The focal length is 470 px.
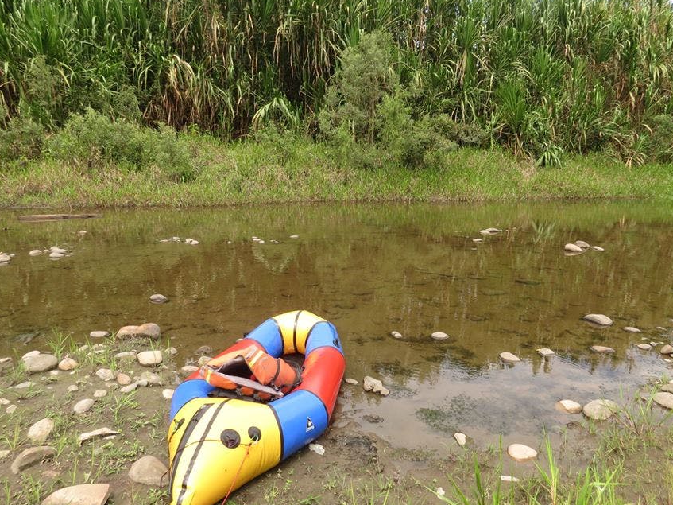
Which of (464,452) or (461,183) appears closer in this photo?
(464,452)

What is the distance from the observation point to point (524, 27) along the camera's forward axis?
13747 millimetres

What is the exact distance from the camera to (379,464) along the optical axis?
236cm

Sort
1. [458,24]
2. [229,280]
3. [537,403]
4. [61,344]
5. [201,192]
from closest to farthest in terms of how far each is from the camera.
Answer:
[537,403] → [61,344] → [229,280] → [201,192] → [458,24]

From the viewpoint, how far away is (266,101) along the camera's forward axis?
12672 millimetres

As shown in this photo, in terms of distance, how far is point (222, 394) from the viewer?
9.09 feet

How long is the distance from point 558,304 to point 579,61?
11.8m

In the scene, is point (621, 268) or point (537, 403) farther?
point (621, 268)

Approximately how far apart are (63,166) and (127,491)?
30.6ft

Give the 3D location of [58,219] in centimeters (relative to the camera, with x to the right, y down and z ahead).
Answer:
(-474, -57, 822)

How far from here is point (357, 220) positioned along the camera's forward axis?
28.7 ft

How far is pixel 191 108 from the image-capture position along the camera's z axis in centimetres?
1223

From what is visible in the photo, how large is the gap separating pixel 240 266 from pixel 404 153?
648cm

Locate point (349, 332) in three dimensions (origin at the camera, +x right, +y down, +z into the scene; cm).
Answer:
(11, 68, 399)

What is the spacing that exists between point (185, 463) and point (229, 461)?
188mm

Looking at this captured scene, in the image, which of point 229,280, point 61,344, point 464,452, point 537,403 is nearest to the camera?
point 464,452

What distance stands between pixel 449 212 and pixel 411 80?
15.8ft

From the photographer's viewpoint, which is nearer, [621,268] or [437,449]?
[437,449]

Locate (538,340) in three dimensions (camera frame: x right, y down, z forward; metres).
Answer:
(1.68, 0.73, 3.85)

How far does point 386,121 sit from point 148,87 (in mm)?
6118

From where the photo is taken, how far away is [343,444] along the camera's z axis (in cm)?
253

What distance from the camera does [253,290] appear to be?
4981 mm

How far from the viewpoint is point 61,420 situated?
2610 mm
